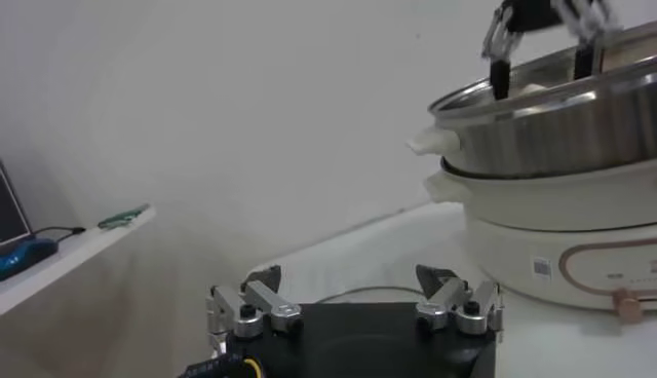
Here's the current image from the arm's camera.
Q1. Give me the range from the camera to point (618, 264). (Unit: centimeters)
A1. 28.1

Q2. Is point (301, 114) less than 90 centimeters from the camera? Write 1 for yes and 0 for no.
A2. 1

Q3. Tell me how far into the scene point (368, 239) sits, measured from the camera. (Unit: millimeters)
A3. 653

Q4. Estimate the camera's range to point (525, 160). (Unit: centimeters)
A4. 29.1

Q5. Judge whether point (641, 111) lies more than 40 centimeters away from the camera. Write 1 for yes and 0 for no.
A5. 0

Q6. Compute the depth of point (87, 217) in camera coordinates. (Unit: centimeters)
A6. 72.3

